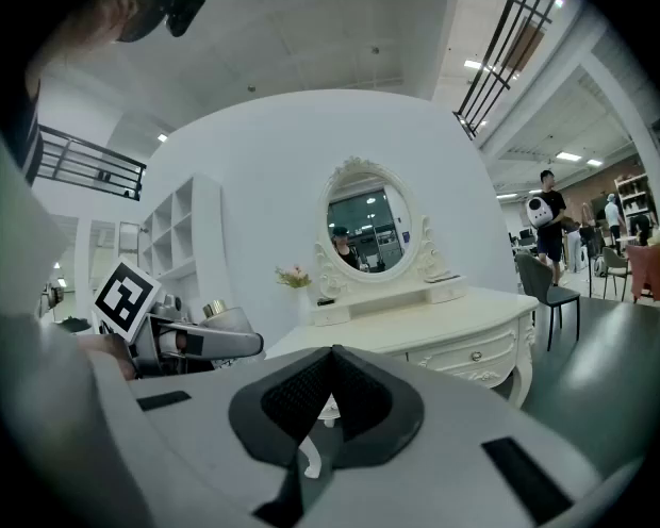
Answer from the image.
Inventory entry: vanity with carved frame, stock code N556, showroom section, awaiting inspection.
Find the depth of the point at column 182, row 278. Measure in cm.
108.1 cm
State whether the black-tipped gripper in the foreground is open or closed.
Closed or nearly closed
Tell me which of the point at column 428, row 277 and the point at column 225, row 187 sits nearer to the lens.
the point at column 428, row 277
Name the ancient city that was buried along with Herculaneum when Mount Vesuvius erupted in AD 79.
Pompeii
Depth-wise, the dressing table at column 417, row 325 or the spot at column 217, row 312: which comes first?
the spot at column 217, row 312
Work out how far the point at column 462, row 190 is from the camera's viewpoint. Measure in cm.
72.1 cm
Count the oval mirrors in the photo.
One oval mirror
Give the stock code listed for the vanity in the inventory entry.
The stock code listed for the vanity is N556.
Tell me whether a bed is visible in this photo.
No, there is no bed in view.
